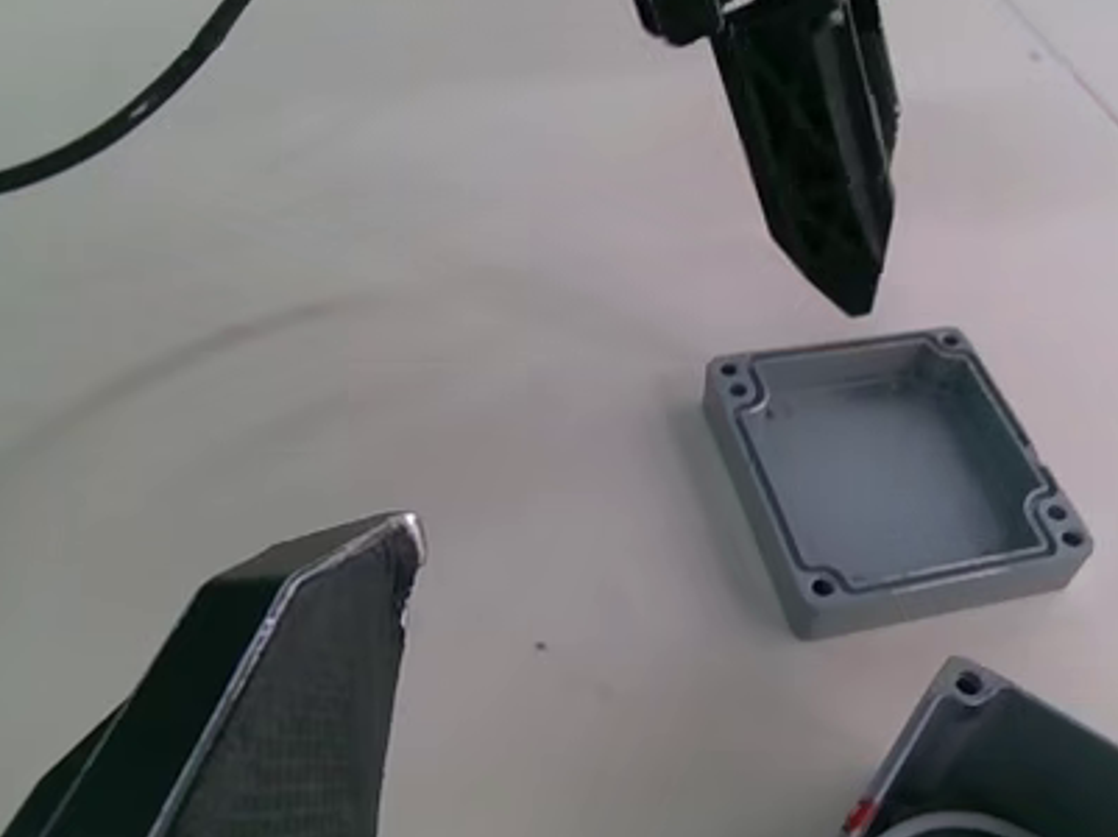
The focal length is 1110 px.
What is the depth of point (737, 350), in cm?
30.0
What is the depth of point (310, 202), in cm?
31.7
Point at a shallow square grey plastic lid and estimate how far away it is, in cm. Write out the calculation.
Location: (901, 498)
Edges: (742, 503), (1029, 446)
Apparent span = √((1029 - 742)² + (503 - 446)²) = 293 px
Physical span ≈ 7.1 cm
Distance from the camera = focal length · physical span / apparent span = 1110 · 7.1 / 293 = 26.9 cm
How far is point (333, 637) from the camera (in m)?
0.081
